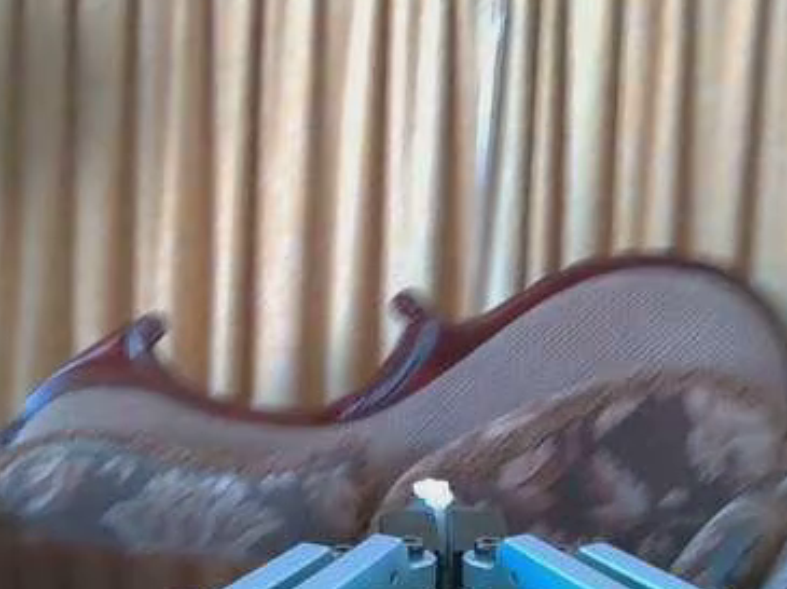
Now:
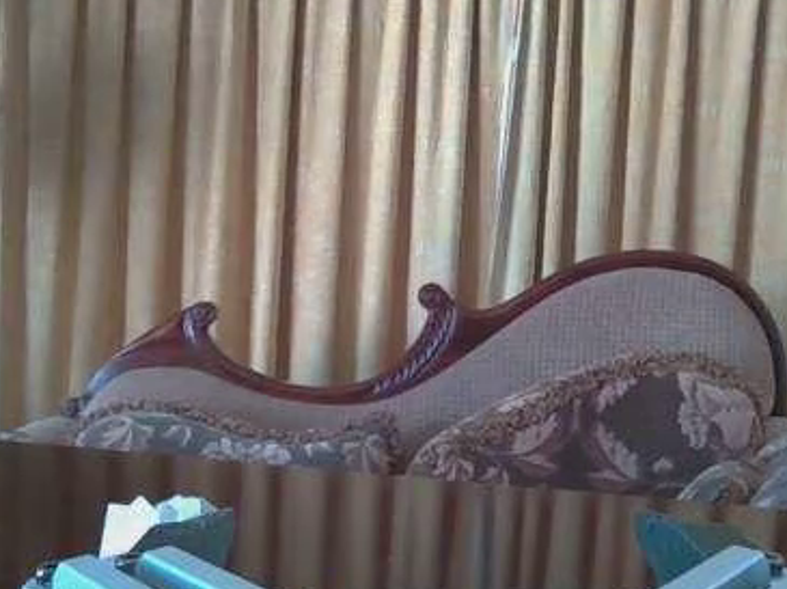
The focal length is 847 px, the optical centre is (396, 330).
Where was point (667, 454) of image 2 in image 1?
[679, 485]
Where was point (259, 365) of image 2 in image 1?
[221, 383]
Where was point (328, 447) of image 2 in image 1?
[291, 480]
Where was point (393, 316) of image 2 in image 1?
[367, 328]
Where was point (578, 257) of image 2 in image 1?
[568, 260]
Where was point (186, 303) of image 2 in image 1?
[137, 315]
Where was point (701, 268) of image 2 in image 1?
[705, 271]
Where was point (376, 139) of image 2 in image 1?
[345, 131]
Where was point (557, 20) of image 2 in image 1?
[542, 0]
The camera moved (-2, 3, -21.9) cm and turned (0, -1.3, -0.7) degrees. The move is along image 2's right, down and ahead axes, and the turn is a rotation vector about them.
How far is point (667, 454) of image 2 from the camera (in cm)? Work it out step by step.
Match in image 1: (679, 485)
Lens distortion: small
Without the rotation = (679, 485) rotated by (0, 1.3, 0.7) degrees = (699, 490)
Disparity in y = 490 - 454 = 36 px
Pixels from centre = 490 - 330 = 160 px
Depth = (focal length * move down - pixels from centre * move ahead) / disparity = (847 * 3 - 160 * (-21.9)) / 36 = (2541 - (-3504)) / 36 = 6045 / 36 = 167.9 cm
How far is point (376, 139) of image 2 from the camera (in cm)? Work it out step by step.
Match in image 1: (345, 131)
Lens distortion: small
Without the rotation = (345, 131) rotated by (0, 1.3, 0.7) degrees = (367, 131)
Disparity in x = 367 - 376 = -9 px, too small to triangulate
Depth ≈ 250.9 cm
